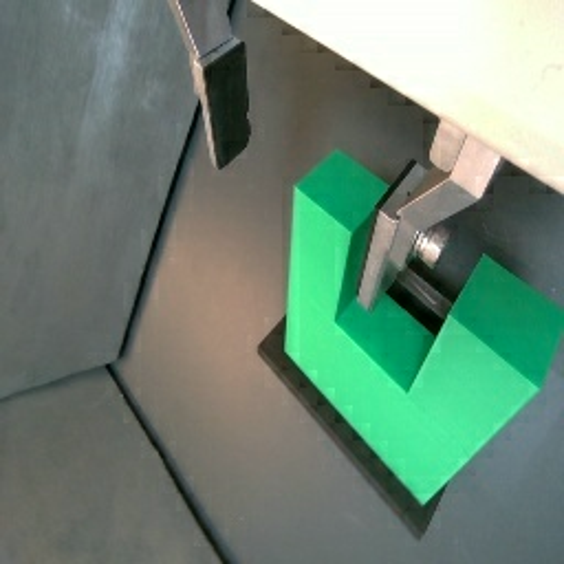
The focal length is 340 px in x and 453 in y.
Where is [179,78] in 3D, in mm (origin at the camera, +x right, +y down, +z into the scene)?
(-79, -126, 281)

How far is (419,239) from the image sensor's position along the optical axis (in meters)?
0.104

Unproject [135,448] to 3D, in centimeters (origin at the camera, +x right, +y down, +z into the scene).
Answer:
(-13.4, 11.9, 32.5)

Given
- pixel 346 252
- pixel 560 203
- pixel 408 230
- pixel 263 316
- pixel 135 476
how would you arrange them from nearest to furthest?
pixel 408 230 < pixel 346 252 < pixel 560 203 < pixel 263 316 < pixel 135 476

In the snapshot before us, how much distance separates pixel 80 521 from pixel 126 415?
75 mm

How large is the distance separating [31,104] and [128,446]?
0.781 ft

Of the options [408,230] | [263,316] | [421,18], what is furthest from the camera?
[263,316]

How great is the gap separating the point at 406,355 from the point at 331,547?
140 mm

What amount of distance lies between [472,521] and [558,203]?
0.137 m

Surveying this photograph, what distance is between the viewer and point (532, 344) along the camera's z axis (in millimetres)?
110

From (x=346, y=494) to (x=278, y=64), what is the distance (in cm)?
23.6

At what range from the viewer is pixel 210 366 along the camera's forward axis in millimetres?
295

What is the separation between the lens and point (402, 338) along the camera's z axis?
164mm

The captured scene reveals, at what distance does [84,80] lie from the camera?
0.900 feet

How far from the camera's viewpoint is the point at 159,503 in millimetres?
302

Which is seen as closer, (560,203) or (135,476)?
(560,203)

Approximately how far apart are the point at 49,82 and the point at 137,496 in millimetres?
273

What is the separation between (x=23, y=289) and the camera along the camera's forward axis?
319mm

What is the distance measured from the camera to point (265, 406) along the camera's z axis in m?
0.266

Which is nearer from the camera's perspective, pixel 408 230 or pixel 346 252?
pixel 408 230

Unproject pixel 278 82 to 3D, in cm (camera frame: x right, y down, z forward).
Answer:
(0.2, -11.2, 25.6)

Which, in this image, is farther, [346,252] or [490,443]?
[490,443]

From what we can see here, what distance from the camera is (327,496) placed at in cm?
24.0
